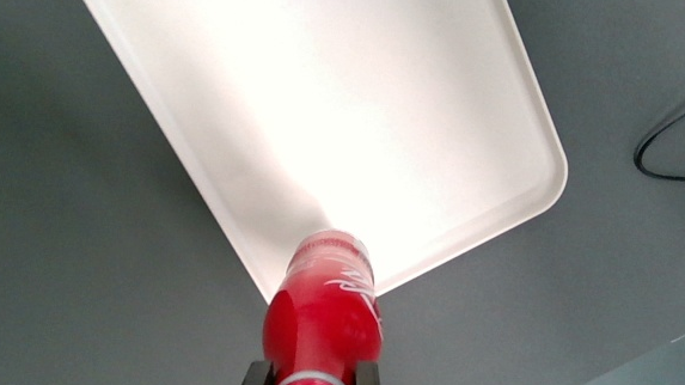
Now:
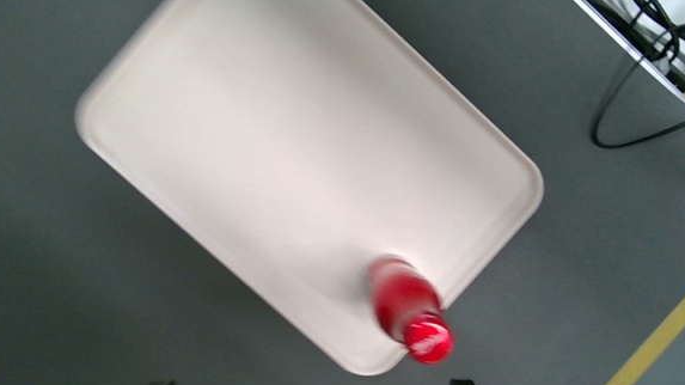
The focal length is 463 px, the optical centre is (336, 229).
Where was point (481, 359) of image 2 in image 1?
[420, 348]
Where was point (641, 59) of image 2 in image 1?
out of view
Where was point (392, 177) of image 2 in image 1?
[405, 114]
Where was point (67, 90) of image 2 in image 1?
out of view
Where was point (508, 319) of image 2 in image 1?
[465, 317]
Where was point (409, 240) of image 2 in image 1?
[395, 194]
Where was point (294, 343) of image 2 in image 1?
[223, 263]
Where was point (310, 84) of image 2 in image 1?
out of view
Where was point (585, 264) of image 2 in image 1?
[566, 288]
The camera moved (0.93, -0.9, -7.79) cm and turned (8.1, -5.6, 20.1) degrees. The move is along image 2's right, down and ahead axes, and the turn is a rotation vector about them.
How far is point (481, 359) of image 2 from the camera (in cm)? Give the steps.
In image 1: (420, 348)
Lens distortion: small
With the camera's turn undone = (420, 348) rotated by (-8.1, 5.6, -20.1) degrees = (522, 376)
Disparity in x = 522 - 481 = 41 px
Pixels from centre = 522 - 336 = 186 px
Depth = (focal length × move right - pixels from centre × move ahead) / disparity = (463 × 0.93 - 186 × (-7.79)) / 41 = (430.59 - (-1448.94)) / 41 = 1879.53 / 41 = 45.8 cm
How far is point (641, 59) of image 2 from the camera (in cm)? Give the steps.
In image 1: out of view, so can't triangulate
Depth ≈ 44.1 cm
